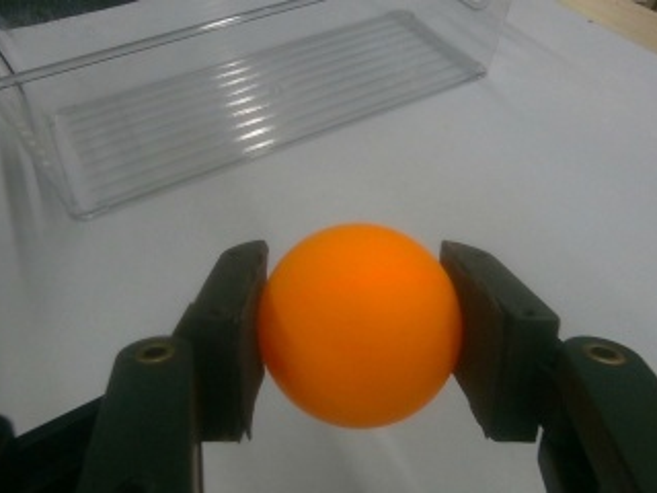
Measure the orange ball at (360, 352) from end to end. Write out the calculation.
True size ~ 3.5 cm
Edges: (360, 224), (360, 426)
Size in the image = 426 - 224 = 202 px
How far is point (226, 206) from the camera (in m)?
0.214
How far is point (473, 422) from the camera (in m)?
0.154
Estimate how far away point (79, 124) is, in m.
0.250
